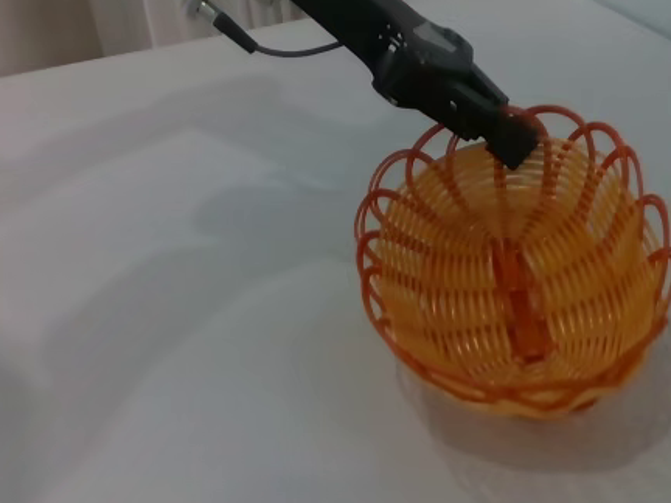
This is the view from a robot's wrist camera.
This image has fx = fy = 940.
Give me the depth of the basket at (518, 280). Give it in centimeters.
I'd say 42.7 centimeters.
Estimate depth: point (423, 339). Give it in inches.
That's 15.9 inches.
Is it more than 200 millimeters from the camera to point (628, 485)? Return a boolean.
true
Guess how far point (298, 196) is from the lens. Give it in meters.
I'd estimate 0.563 meters.
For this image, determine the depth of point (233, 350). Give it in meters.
Its depth is about 0.443 meters.
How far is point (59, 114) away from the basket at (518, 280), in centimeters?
Looks like 41.1 centimeters.
